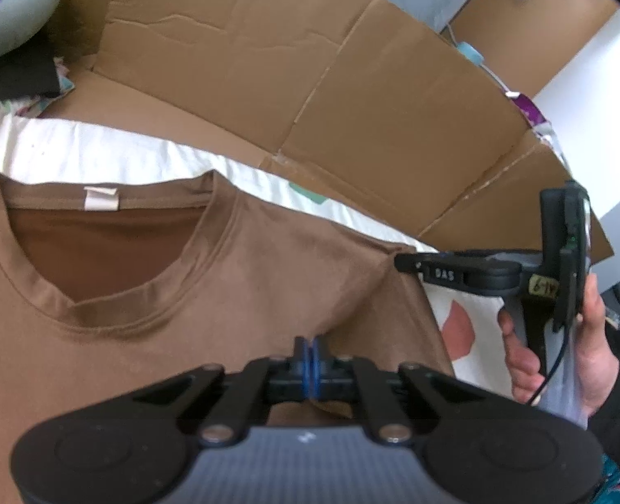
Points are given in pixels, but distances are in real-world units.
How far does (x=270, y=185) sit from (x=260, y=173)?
0.056 ft

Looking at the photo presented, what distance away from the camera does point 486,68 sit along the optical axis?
0.317 meters

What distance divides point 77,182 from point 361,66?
26.1 cm

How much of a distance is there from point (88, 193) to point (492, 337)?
42.6 centimetres

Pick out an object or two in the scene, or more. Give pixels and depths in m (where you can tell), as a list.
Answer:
- brown shirt (226, 294): 0.182 m
- white wall (588, 64)

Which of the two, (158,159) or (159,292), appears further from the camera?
(158,159)

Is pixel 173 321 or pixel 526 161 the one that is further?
pixel 526 161

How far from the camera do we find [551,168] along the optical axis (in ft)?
0.756

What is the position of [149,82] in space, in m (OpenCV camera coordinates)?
(-0.188, -0.207, 0.286)

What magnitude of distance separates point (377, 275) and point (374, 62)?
0.659ft

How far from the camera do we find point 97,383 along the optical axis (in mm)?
117

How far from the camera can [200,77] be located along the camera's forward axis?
280mm

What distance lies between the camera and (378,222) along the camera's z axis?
1.070 ft

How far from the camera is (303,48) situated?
247 millimetres

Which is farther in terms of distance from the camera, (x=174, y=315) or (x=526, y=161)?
(x=526, y=161)

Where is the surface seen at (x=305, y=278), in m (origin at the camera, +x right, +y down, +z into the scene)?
(-0.003, 0.019, 0.219)

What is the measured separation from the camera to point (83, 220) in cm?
15.4

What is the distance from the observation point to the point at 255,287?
0.639 ft
